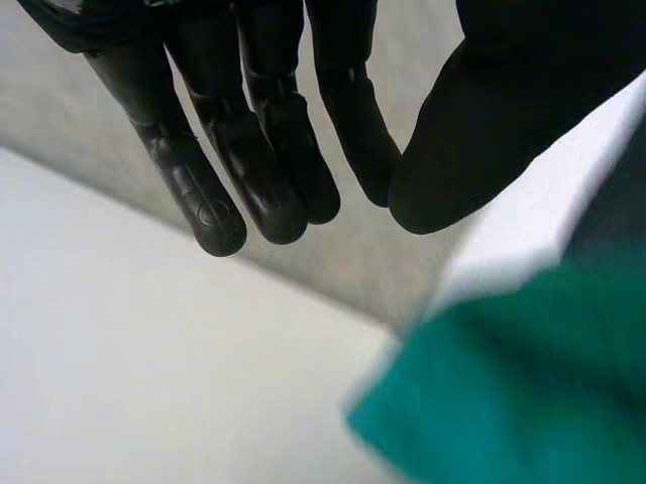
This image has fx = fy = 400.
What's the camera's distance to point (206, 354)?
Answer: 46.0 centimetres
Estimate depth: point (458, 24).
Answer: 49.0 centimetres
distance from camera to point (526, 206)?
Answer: 44.2 centimetres
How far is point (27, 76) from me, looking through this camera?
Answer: 50.5 centimetres
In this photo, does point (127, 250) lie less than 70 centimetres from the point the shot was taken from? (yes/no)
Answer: yes
